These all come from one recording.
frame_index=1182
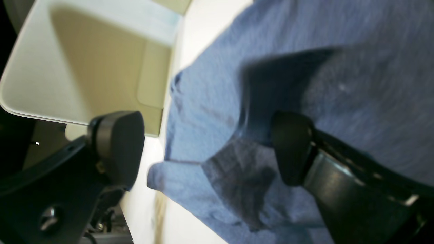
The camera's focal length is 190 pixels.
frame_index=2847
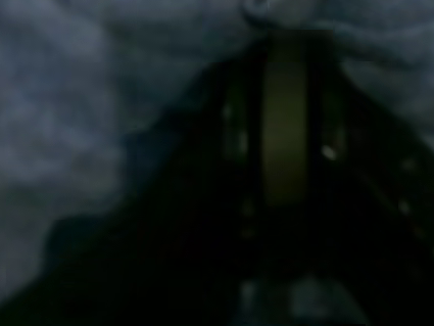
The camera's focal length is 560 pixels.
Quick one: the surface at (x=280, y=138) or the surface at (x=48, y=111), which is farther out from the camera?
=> the surface at (x=48, y=111)
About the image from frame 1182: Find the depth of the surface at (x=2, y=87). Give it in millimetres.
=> roughly 413 mm
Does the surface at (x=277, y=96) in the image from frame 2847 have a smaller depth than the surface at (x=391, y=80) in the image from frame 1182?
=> yep
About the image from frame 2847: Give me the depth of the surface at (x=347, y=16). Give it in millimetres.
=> roughly 102 mm
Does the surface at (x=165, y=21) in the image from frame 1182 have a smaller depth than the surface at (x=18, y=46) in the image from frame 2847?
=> nope
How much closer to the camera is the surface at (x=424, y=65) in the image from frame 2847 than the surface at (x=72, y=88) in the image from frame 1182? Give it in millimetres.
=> 375 mm
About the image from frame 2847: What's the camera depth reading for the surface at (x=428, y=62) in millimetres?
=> roughly 103 mm
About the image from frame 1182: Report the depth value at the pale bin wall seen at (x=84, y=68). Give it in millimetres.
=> roughly 492 mm
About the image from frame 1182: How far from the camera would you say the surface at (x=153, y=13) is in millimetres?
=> roughly 562 mm
